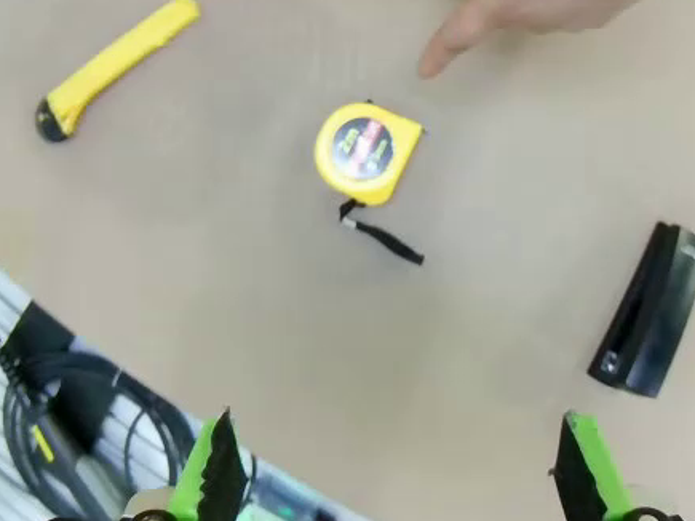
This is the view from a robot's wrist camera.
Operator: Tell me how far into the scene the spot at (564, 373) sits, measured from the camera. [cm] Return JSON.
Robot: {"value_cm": 38.0}
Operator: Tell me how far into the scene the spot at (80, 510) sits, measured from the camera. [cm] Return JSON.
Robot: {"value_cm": 56.9}
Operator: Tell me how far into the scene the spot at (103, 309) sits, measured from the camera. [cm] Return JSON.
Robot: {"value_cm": 40.0}
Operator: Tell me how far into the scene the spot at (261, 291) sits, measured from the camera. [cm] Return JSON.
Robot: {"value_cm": 39.0}
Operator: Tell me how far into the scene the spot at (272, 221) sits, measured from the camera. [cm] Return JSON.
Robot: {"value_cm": 38.6}
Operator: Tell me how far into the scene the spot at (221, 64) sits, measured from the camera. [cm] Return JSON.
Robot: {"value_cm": 37.9}
